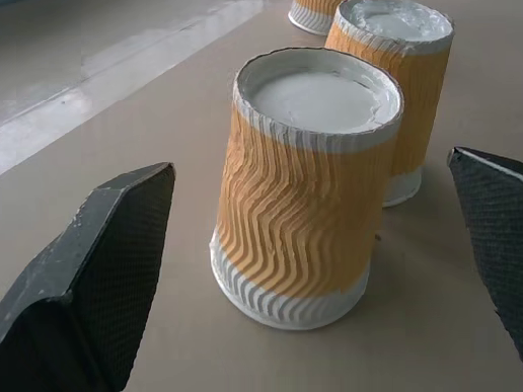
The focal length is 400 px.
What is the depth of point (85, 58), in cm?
28.2
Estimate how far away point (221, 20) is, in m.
0.35
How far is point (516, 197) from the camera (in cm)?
7.5
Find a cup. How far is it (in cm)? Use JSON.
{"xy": [317, 112], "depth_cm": 12.2}
